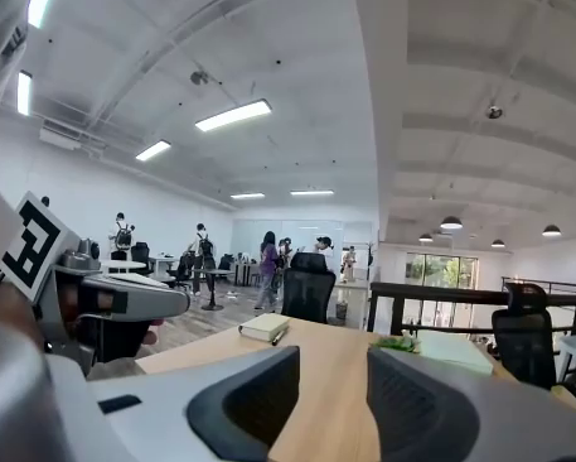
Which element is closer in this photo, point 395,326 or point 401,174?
point 395,326

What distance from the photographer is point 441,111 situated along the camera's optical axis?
88.31 inches

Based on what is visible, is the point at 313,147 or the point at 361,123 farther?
the point at 313,147

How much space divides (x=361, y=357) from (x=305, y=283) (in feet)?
3.870

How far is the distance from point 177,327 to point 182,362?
7.921 ft

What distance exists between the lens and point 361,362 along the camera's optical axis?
53.9cm

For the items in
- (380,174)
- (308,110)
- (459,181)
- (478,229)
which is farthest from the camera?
(478,229)

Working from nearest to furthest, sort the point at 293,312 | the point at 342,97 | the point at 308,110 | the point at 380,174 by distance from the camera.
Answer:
1. the point at 293,312
2. the point at 380,174
3. the point at 342,97
4. the point at 308,110

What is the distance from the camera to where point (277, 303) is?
4.169 meters

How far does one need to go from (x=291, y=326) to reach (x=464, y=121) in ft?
13.166

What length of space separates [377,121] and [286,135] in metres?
3.201

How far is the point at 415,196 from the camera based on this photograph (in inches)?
190.19

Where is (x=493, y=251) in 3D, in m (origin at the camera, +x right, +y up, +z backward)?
(7.549, -0.534, -4.457)

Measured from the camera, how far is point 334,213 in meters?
5.779

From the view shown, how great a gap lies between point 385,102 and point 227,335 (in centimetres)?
156.5

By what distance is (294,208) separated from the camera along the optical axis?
20.465ft

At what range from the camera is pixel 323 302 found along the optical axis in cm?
164.8

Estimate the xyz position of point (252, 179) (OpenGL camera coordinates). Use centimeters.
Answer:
(-119.3, 169.5, -643.1)

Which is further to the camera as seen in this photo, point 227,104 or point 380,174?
point 227,104

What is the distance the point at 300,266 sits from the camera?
1.804m

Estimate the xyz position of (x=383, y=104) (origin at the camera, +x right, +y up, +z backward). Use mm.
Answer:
(567, 846, -1023)

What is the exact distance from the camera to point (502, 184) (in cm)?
288.9

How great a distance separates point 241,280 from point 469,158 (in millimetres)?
7201
